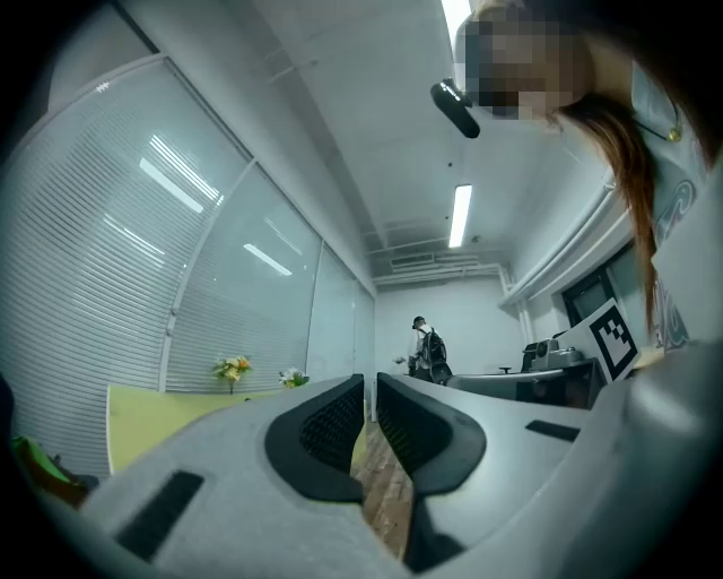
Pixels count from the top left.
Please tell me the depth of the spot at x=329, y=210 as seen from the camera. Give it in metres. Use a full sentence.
The spot at x=329, y=210 has a depth from the camera of 2.12 m.

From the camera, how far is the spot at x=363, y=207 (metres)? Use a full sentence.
The distance between the camera and the spot at x=363, y=207 comes out to 2.76 m.

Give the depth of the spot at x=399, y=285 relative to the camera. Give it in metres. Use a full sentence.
From where the picture was taken, the spot at x=399, y=285 is about 3.93 m away.

